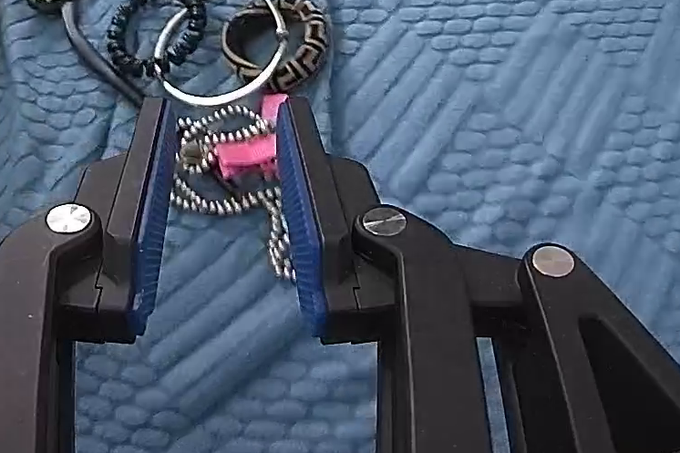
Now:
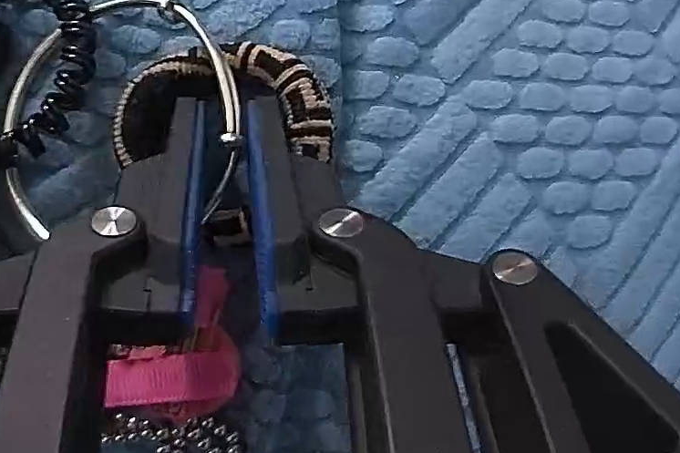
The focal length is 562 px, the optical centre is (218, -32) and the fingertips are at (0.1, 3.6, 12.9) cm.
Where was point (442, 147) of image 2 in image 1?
[388, 38]
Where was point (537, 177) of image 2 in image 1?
[443, 48]
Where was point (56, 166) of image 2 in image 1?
[190, 75]
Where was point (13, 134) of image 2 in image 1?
[163, 58]
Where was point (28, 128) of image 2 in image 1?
[171, 55]
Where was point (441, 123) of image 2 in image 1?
[387, 28]
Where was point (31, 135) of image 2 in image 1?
[174, 58]
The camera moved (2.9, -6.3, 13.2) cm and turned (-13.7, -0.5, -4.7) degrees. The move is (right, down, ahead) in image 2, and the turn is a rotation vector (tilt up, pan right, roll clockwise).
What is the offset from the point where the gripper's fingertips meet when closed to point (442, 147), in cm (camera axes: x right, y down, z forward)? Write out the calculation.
In image 1: (388, 38)
Lens distortion: significant, but it mostly cancels in the depth
With the camera's turn undone = (388, 38) rotated by (13.7, 0.5, 4.7) degrees = (392, -83)
Parallax in y = -83 - 147 = -230 px
Pixels from centre = -83 - (-32) = -51 px
Depth = (focal length × move down - pixels from centre × move ahead) / parallax = (562 × (-6.3) - (-51) × 13.2) / (-230) = (-3540.6 - (-673.2)) / (-230) = -2867.4 / (-230) = 12.5 cm
Right of the camera ≈ 5.5 cm
Down from the camera ≈ 4.4 cm
From the fingertips = (right, down, depth) - fingertips = (5.5, 4.4, 12.5) - (0.1, 3.6, 12.9) = (5.4, 0.8, -0.4) cm
Would the fingertips close on that exact spot? no
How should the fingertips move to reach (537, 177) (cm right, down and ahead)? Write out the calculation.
In image 1: (443, 48)
Lens distortion: too large to triangulate
Estimated depth ≈ 11.2 cm
Right of the camera ≈ 7.6 cm
Down from the camera ≈ 5.0 cm
From the fingertips = (right, down, depth) - fingertips = (7.6, 5.0, 11.2) - (0.1, 3.6, 12.9) = (7.5, 1.4, -1.7) cm
Would the fingertips close on that exact spot? no
